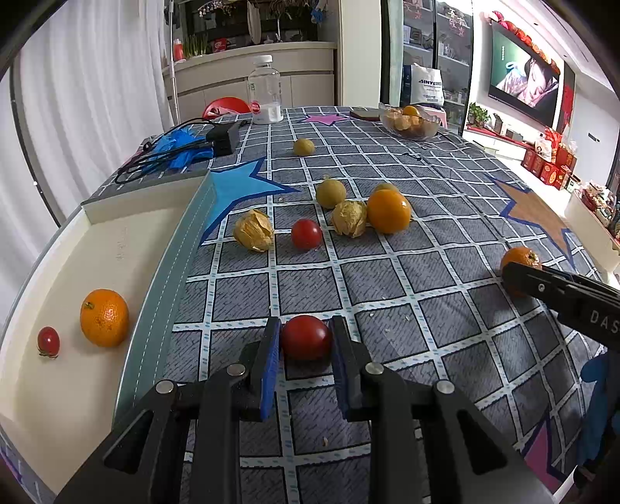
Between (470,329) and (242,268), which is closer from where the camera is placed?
(470,329)

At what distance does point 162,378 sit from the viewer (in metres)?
0.107

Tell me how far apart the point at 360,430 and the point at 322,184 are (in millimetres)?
183

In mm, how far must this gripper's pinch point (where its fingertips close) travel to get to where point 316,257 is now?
55

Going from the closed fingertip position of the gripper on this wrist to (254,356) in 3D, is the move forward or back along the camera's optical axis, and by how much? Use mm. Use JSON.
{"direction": "back", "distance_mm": 44}

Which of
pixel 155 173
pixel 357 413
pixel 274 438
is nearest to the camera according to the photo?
pixel 357 413

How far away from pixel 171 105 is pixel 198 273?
1.616 m

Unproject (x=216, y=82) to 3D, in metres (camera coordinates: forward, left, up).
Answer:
(1.105, 0.556, 1.156)

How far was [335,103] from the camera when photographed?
133.3 centimetres

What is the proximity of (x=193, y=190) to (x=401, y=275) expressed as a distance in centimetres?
20.6

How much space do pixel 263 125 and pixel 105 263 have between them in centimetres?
41.2

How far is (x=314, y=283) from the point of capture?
15.1 centimetres

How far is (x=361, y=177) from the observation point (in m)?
0.245

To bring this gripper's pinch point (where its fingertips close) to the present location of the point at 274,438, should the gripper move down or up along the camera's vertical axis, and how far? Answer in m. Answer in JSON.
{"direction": "down", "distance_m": 0.046}

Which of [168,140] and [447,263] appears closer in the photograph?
[447,263]

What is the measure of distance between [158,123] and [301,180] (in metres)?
1.510

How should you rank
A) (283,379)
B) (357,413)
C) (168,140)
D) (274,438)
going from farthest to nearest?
(168,140) > (283,379) > (274,438) > (357,413)

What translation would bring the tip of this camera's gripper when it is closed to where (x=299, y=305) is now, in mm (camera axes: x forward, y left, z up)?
(10, 2, 10)

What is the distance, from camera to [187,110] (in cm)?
118.0

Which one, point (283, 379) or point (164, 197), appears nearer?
point (283, 379)

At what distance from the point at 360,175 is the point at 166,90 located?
1.597 metres

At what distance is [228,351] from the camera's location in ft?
0.398

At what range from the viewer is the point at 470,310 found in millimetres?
128

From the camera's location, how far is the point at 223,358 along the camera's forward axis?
4.67 inches

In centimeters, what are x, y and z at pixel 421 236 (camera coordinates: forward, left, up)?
(17.9, -9.7, 2.3)

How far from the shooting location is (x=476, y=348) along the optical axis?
0.110 metres

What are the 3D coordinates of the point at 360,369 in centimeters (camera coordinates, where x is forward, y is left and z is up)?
(7.6, -2.0, -3.7)
